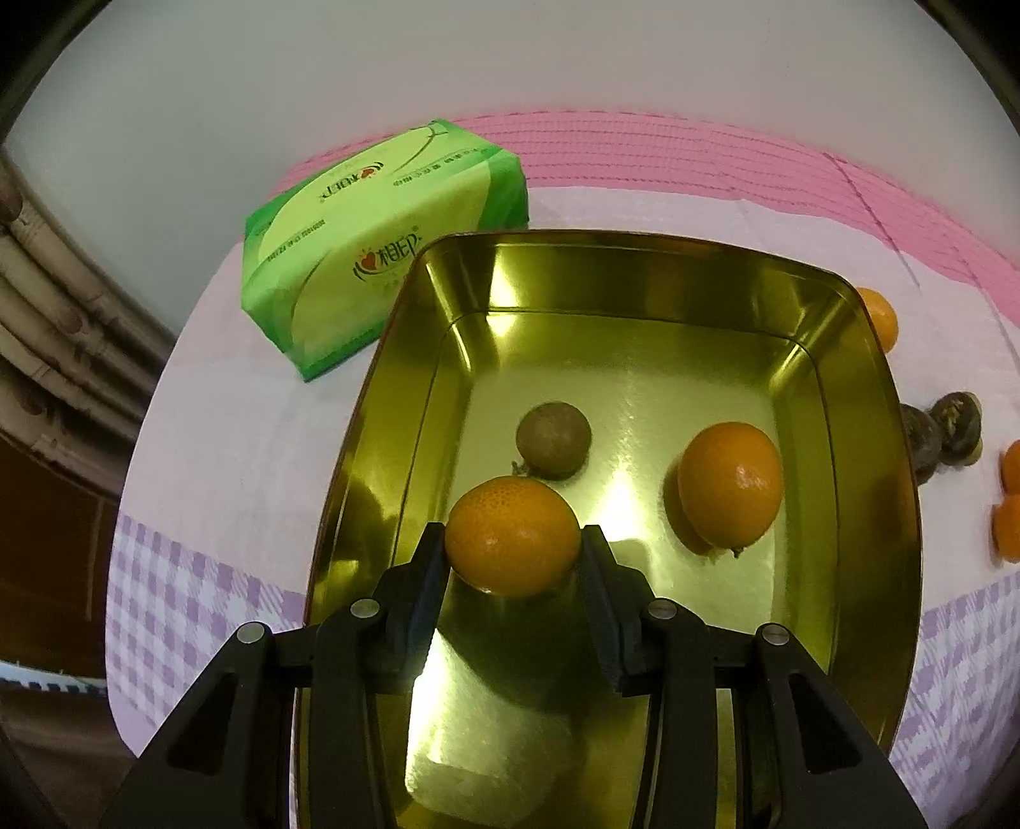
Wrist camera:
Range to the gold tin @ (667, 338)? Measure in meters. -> It's roughly 0.15 m from the lens.
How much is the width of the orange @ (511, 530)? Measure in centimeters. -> It measures about 4 cm.
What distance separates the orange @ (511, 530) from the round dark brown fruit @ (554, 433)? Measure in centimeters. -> Close to 4 cm.
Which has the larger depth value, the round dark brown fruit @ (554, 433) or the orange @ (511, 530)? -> The more distant is the round dark brown fruit.
